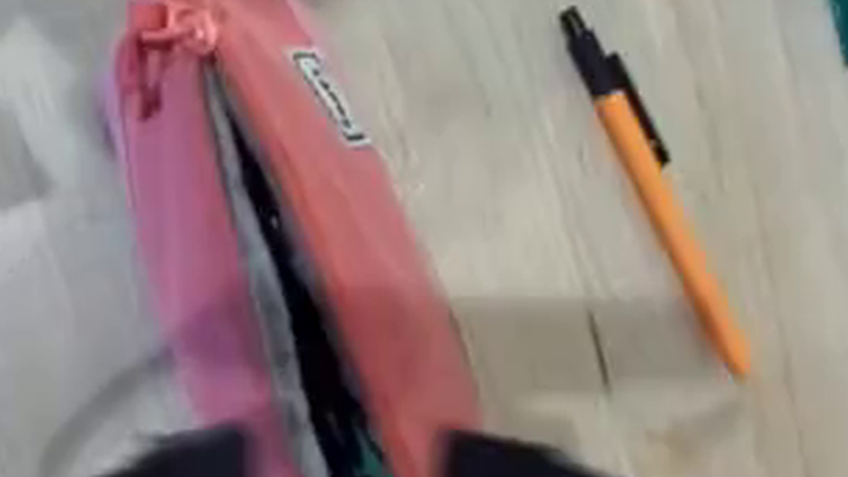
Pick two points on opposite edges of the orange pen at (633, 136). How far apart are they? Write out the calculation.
Real size: about 14.5 cm
Edges: (572, 10), (748, 371)
Size in pixels = sqrt((748 - 572)^2 + (371 - 10)^2) = 402 px
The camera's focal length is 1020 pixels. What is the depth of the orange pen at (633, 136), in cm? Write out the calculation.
Distance = focal length * real size / size in pixels = 1020 * 14.5 / 402 = 36.8 cm
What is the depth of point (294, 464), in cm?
29.5
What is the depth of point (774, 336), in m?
0.38
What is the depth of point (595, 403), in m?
0.38
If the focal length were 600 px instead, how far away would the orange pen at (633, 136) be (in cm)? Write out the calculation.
Distance = focal length * real size / size in pixels = 600 * 14.5 / 402 = 21.6 cm
